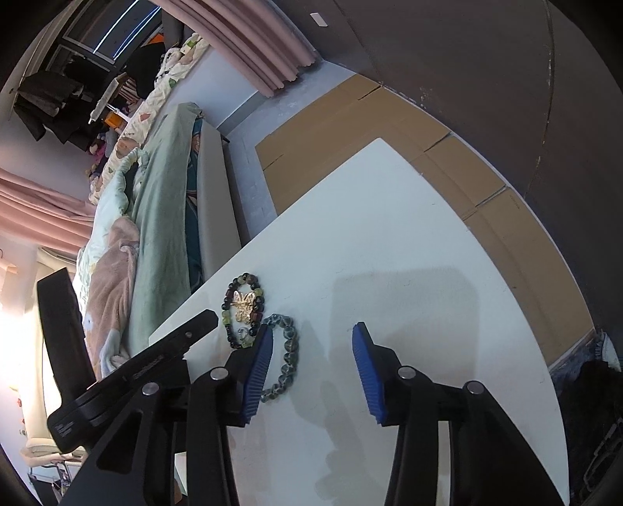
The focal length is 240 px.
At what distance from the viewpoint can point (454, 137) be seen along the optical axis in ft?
1.93

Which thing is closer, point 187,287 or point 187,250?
point 187,287

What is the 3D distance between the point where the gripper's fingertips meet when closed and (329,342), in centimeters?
4.4

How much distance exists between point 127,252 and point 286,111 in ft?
3.64

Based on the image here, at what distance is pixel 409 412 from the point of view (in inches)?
2.33

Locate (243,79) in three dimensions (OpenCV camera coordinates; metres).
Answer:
(-0.440, -1.209, 1.152)

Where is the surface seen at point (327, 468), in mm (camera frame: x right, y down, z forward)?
(12, 156, 136)

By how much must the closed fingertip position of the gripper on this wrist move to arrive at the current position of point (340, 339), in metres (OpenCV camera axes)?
(0.019, 0.015, 0.034)

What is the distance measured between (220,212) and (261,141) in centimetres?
60.8

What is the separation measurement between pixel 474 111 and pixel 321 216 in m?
0.59

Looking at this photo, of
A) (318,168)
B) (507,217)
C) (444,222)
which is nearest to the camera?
(444,222)

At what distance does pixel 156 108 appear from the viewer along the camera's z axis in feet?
3.44

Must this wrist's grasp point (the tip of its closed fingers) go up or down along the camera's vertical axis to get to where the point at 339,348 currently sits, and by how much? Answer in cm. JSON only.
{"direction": "down", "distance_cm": 2.1}

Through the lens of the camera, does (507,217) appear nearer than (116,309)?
No

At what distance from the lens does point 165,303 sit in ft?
1.38

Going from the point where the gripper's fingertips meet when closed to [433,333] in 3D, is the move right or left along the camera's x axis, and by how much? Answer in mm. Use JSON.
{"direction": "right", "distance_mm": 74}

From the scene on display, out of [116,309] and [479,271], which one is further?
[116,309]

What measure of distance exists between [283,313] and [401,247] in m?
0.11

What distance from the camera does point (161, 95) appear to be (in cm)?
99.7

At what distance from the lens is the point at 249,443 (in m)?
0.18

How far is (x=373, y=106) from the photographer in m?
0.81

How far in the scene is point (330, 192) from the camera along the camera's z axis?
20.2 centimetres

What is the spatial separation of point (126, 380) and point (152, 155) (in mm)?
1008

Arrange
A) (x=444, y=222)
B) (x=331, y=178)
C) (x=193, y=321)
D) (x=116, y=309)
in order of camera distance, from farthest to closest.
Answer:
(x=116, y=309), (x=331, y=178), (x=193, y=321), (x=444, y=222)

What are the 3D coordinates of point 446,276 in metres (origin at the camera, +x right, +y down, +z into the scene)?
(0.084, 0.006, 0.133)

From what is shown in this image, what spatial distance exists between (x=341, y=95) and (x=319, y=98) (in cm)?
13.9

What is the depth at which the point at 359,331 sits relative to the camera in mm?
115
